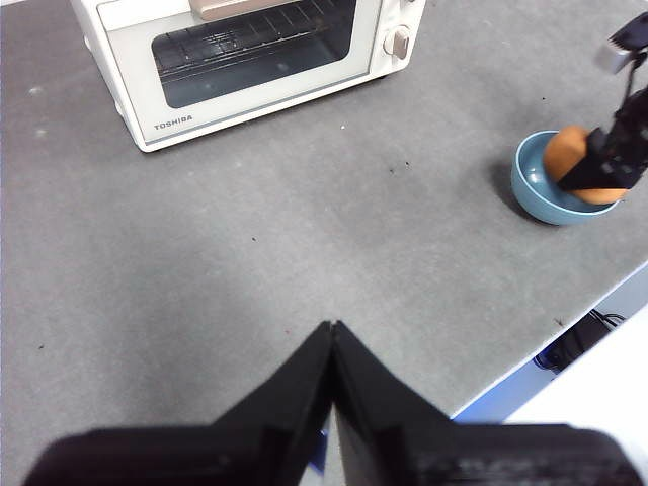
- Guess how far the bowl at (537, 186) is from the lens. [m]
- Depth: 0.540 m.
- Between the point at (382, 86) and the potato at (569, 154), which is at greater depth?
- Looks like the point at (382, 86).
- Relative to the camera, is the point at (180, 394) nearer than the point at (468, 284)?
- Yes.
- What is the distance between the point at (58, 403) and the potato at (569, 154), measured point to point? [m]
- My estimate is 0.548 m.
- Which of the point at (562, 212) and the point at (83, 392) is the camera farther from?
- I'd go with the point at (562, 212).
